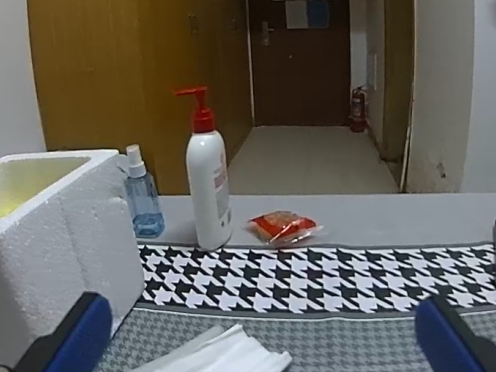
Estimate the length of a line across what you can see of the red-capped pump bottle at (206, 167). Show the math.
Actual span ≈ 5.2 cm
Edges: (186, 170), (228, 164)
Apparent span = √((228 - 186)² + (170 - 164)²) = 42 px
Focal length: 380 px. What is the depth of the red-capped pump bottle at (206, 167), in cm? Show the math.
Distance = focal length × actual span / apparent span = 380 × 5.2 / 42 = 47.0 cm
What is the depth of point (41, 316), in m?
0.225
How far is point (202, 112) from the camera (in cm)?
42.7
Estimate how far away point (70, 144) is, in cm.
159.2
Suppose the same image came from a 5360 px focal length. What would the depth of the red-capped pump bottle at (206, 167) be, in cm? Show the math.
Distance = focal length × actual span / apparent span = 5360 × 5.2 / 42 = 663.6 cm
